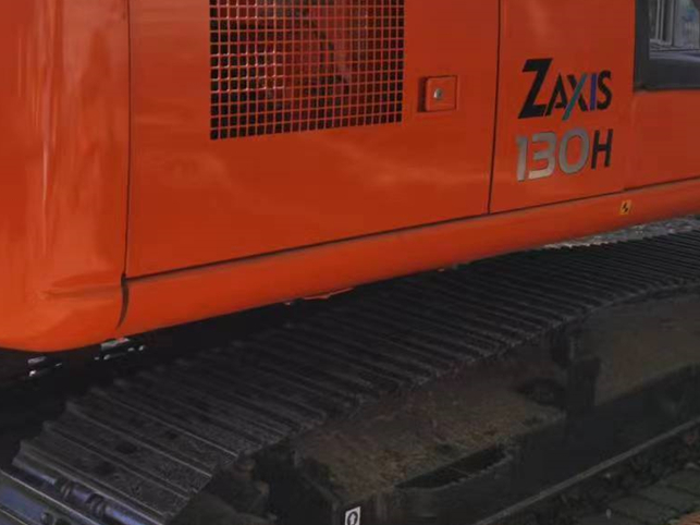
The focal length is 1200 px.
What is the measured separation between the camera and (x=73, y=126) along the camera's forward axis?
211 cm

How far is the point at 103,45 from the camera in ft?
7.03

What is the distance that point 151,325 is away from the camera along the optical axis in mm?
2352

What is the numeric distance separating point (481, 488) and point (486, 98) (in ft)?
3.35

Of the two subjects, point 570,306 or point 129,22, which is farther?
point 570,306

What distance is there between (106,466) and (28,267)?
1.99 feet

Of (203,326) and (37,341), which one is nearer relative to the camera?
(37,341)

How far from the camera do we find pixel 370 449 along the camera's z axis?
9.87 feet

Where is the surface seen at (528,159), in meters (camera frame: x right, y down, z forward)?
(0.46, -0.26, 3.05)

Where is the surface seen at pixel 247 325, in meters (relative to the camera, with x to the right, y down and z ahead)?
(-0.32, 0.19, 3.82)

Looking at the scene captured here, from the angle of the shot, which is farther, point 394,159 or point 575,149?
point 575,149

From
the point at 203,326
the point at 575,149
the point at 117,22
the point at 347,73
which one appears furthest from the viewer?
the point at 203,326

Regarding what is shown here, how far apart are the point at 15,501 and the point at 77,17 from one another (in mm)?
1110

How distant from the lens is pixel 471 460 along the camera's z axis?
321 cm

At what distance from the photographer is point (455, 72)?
9.24 ft

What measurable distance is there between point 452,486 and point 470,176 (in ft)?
2.59

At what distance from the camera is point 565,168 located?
3169 mm

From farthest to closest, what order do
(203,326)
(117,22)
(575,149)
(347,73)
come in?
(203,326) → (575,149) → (347,73) → (117,22)

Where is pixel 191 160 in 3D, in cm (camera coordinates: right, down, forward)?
(-31, -20, 232)

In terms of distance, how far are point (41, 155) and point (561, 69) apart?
4.99 ft

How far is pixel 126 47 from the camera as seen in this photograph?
2177 mm

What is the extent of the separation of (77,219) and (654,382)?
2.26m

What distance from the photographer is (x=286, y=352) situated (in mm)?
3098
